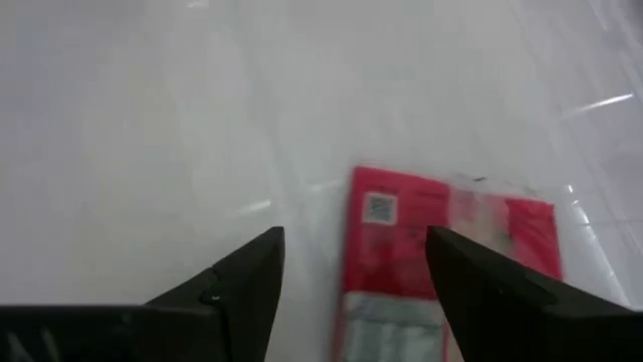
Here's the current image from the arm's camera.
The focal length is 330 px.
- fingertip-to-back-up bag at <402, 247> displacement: right: 19 mm, down: 11 mm, forward: 11 mm
